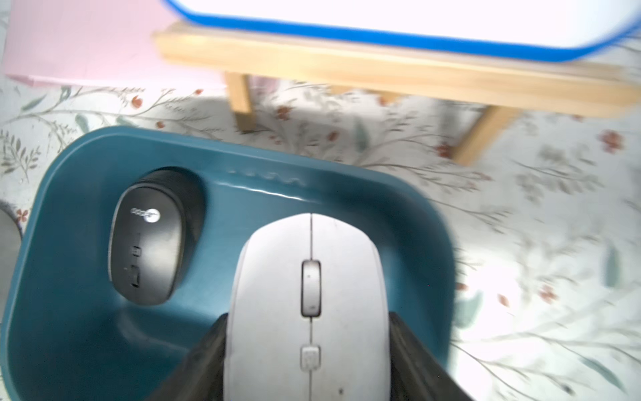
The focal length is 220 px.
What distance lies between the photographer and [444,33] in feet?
0.330

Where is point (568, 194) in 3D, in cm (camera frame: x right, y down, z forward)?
(20.4, -0.1, 17.8)

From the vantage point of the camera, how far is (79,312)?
0.497ft

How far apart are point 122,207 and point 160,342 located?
4.14 inches

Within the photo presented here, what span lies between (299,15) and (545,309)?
0.252 meters

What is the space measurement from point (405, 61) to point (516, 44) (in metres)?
0.048

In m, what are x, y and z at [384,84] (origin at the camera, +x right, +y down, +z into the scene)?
(0.036, -0.050, 0.108)

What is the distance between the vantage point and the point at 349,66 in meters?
0.107

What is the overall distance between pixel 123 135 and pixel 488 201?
0.261 meters

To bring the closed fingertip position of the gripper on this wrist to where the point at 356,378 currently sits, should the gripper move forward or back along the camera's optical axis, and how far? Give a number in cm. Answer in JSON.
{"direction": "back", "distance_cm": 2.5}

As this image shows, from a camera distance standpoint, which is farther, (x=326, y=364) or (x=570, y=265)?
(x=570, y=265)

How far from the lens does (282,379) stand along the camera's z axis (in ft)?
0.225

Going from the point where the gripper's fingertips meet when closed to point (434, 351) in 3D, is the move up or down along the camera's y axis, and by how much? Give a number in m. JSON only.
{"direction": "down", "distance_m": 0.029}

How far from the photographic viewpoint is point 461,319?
17.4 cm

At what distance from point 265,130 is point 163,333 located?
177mm

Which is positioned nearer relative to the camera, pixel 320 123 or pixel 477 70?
pixel 477 70

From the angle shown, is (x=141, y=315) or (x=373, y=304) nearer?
(x=373, y=304)

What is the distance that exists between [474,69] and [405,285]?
5.26 inches

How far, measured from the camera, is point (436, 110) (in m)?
0.190

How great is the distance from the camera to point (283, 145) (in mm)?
196

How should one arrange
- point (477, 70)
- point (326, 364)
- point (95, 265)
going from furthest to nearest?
point (95, 265) → point (477, 70) → point (326, 364)

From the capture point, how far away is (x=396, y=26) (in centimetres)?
10.1

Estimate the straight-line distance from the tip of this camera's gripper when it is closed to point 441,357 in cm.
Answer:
7.8

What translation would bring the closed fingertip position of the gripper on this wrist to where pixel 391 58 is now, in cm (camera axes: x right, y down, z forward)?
(3.6, -11.0, 0.8)

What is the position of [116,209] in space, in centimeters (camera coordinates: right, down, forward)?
(-14.2, 0.9, 16.4)

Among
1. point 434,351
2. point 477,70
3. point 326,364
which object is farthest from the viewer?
point 434,351

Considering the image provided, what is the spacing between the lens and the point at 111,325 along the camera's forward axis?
0.172 metres
